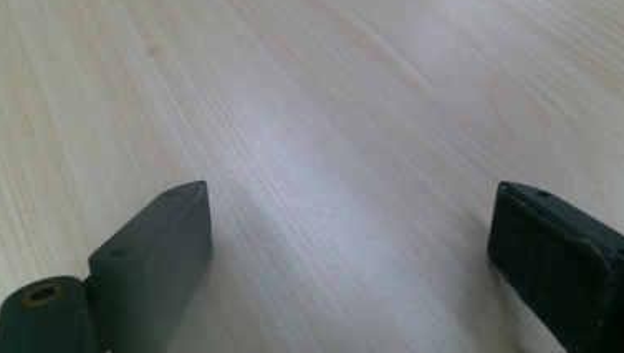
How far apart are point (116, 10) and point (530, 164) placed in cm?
17.7

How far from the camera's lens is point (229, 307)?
0.10m

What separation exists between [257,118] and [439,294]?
0.08 m

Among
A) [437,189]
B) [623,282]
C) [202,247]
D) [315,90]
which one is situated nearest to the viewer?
[623,282]

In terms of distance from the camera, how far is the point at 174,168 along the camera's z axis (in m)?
0.12

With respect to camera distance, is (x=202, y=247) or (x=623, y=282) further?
(x=202, y=247)

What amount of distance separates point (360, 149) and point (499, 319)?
63 millimetres

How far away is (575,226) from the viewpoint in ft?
0.22

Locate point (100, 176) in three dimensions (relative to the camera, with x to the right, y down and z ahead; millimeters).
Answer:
(-68, 0, 117)

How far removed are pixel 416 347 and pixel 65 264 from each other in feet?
0.33

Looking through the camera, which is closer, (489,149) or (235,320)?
(235,320)

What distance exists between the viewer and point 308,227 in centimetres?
10.7

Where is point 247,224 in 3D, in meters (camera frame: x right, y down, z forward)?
(-0.019, 0.014, 0.108)

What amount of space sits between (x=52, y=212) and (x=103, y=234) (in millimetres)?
19

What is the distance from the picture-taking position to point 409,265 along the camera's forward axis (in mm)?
100

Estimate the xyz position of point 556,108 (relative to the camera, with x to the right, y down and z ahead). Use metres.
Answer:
(0.088, -0.024, 0.127)

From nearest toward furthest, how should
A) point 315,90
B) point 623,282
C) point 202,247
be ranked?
1. point 623,282
2. point 202,247
3. point 315,90

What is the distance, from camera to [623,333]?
5.9 cm

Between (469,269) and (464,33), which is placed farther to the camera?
(464,33)

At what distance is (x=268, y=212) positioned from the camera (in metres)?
0.11

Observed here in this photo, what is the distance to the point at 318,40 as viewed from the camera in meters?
0.15

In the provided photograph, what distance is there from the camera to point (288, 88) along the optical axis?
134 millimetres

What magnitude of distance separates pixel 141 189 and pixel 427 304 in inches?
3.62
